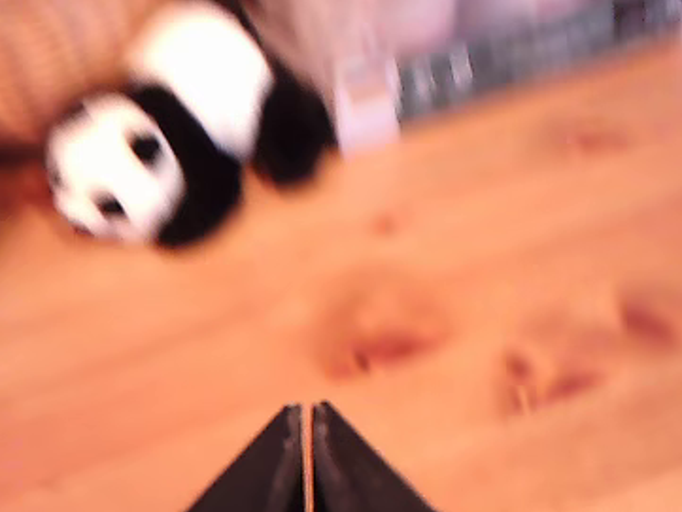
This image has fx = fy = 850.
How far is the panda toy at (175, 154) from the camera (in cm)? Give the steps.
Physical size ≈ 14.4 cm
Edge pixels: (97, 237), (270, 56)
Size in the image = √((270 - 97)² + (237 - 56)²) = 250 px
Depth = focal length × physical size / size in the image = 850 × 14.4 / 250 = 49.0 cm
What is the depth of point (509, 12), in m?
0.51
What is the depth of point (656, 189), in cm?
46.5
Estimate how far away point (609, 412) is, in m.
0.36
